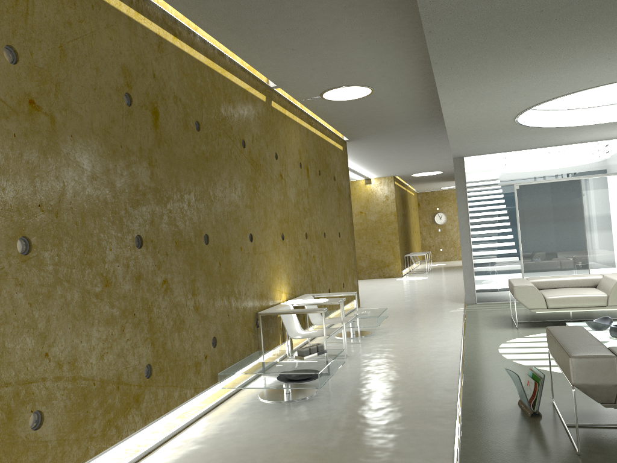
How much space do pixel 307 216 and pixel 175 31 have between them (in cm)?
371

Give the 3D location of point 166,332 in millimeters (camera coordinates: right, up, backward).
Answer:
(-1051, -748, -3959)

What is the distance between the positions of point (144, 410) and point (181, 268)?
111 centimetres

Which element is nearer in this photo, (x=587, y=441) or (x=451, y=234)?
(x=587, y=441)

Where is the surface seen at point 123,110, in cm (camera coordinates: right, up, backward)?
(-128, 84, -368)

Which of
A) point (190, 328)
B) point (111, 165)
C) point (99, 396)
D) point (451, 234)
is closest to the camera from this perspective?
point (99, 396)

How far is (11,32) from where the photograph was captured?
9.20ft

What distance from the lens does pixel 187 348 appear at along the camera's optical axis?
166 inches

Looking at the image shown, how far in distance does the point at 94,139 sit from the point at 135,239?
2.46 ft

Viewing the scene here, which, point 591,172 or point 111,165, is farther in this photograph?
point 591,172

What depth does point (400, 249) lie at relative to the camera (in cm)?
1762

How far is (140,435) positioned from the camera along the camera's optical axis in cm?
362

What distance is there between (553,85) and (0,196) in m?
4.90

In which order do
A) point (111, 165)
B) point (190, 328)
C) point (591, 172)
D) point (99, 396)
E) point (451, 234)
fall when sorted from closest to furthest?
point (99, 396) → point (111, 165) → point (190, 328) → point (591, 172) → point (451, 234)

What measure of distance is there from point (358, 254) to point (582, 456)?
48.0ft

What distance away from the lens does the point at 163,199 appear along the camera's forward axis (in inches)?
160

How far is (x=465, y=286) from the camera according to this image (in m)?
9.84

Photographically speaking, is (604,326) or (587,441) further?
(604,326)

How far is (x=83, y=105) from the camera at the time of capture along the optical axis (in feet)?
10.8

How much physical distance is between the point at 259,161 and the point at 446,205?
1975cm

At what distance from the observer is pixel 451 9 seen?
3.28 metres

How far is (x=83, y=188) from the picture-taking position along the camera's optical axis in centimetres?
323

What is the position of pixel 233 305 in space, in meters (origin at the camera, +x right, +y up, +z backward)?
(-0.71, -0.70, -5.09)
